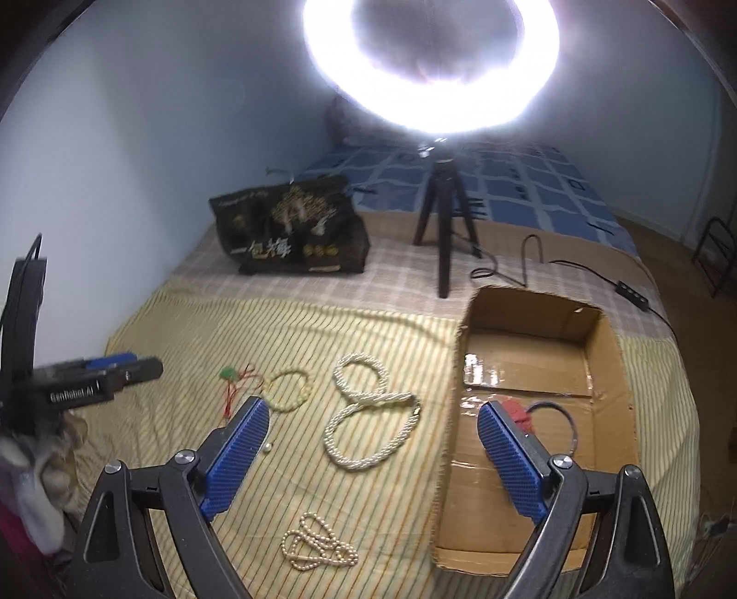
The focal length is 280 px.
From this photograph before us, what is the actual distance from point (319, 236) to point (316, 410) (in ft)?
0.76

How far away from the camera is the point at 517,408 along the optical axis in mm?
196

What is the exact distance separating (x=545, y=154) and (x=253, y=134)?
1118mm

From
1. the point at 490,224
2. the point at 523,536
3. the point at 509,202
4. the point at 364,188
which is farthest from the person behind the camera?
the point at 364,188

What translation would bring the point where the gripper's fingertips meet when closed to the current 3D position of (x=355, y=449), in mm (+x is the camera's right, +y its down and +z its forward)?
(-16, 84, 116)

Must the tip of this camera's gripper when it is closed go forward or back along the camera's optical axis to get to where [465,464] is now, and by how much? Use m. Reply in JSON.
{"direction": "forward", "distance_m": 0.088}

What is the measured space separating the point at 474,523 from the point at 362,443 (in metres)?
0.13

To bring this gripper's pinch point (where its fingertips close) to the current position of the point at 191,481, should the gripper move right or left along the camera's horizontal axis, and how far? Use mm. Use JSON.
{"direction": "left", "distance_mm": 53}

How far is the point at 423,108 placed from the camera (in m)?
0.24

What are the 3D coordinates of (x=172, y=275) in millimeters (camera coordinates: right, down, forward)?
(-418, -95, 484)

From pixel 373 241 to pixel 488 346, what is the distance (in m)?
0.27

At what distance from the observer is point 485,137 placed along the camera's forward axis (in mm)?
812

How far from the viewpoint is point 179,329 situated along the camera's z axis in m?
0.37

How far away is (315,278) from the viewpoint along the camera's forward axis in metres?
0.42

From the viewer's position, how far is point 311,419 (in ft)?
0.89

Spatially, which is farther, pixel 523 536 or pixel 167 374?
pixel 167 374

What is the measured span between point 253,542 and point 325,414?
0.511ft

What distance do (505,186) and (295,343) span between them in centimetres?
66.1

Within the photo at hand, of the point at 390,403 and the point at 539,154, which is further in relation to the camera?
the point at 539,154

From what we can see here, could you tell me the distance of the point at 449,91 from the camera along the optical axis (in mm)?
215

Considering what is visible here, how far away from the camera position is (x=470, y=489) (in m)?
0.20

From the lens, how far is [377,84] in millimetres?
224

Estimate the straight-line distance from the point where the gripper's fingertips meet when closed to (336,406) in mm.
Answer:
160

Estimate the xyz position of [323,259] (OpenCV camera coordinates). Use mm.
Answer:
(-69, -88, 401)

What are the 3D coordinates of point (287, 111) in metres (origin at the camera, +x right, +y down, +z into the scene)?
(-0.270, -0.674, 0.702)

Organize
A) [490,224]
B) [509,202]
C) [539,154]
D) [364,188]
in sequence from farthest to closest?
[539,154] > [364,188] > [509,202] > [490,224]

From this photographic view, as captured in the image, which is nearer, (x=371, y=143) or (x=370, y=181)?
(x=370, y=181)
